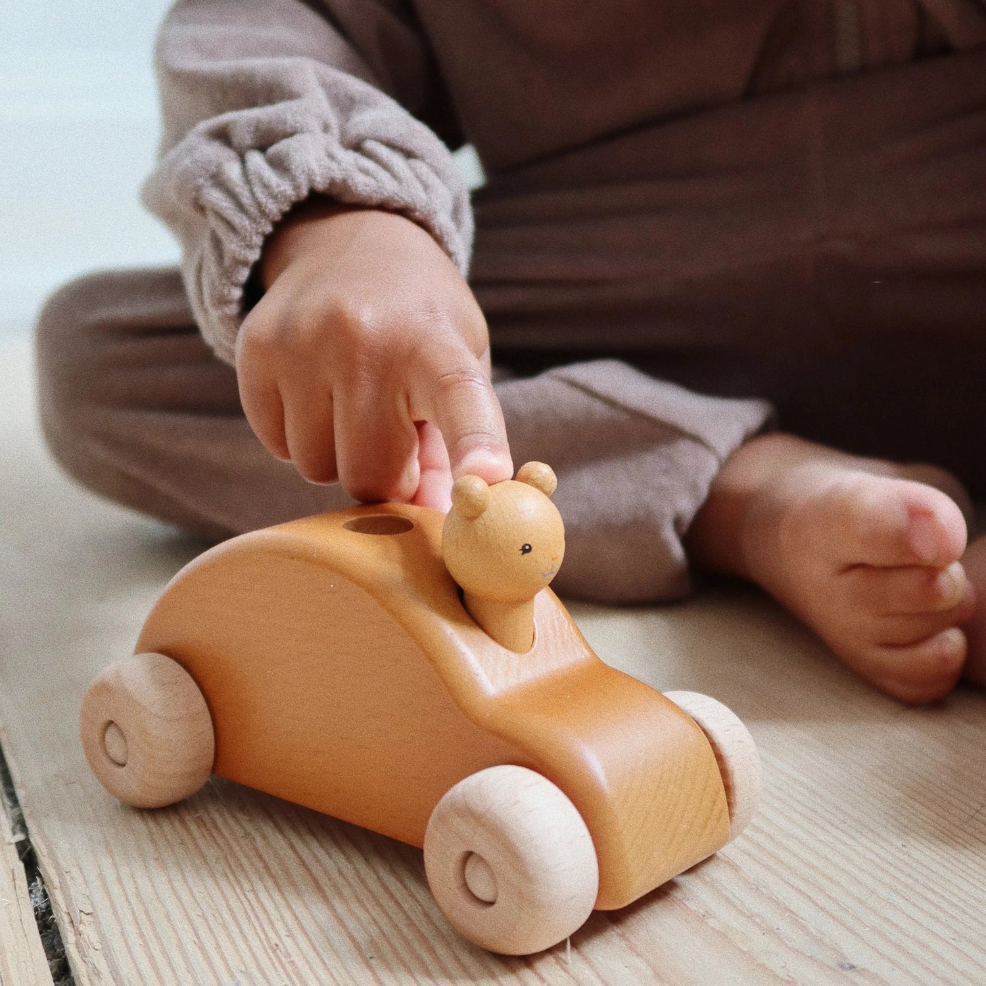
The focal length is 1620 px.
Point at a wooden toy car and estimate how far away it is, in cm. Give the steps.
Pixel: (426, 710)
Opposite edges: (150, 621), (751, 808)
Apparent span = sqrt((751 - 150)^2 + (808 - 621)^2) = 629 px
Actual span ≈ 14.7 cm
Depth = focal length * actual span / apparent span = 1620 * 14.7 / 629 = 37.9 cm
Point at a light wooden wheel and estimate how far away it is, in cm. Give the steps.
Pixel: (510, 861)
Opposite edges: (470, 776), (551, 944)
Apparent span = sqrt((551 - 470)^2 + (944 - 776)^2) = 187 px
Actual span ≈ 3.9 cm
Depth = focal length * actual span / apparent span = 1620 * 3.9 / 187 = 33.8 cm
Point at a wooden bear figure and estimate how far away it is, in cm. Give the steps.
Pixel: (505, 549)
Opposite edges: (501, 644), (520, 467)
Apparent span = sqrt((520 - 501)^2 + (644 - 467)^2) = 178 px
Actual span ≈ 4.1 cm
Depth = focal length * actual span / apparent span = 1620 * 4.1 / 178 = 37.3 cm
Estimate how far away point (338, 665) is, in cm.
38.8
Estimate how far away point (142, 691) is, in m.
0.40
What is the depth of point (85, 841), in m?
0.40
